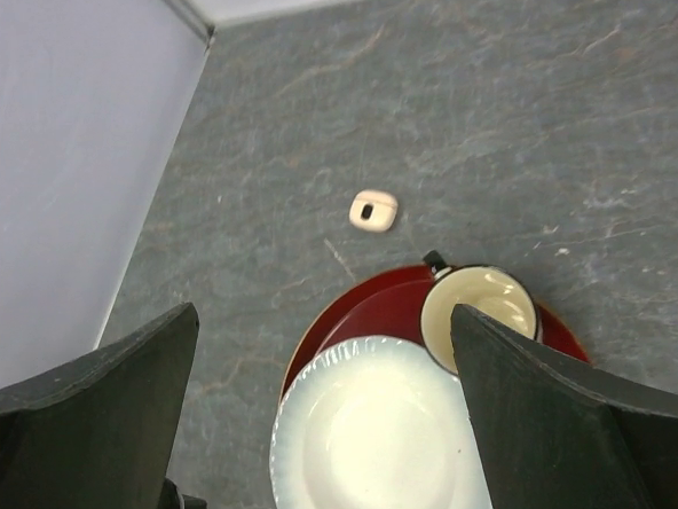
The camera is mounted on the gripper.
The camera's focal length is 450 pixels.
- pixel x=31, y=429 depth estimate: 2.6 inches
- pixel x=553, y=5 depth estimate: 19.6 inches
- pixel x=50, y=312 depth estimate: 26.7 inches
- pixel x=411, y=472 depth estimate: 15.6 inches
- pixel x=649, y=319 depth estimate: 14.4 inches
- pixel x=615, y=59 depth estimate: 17.6 inches
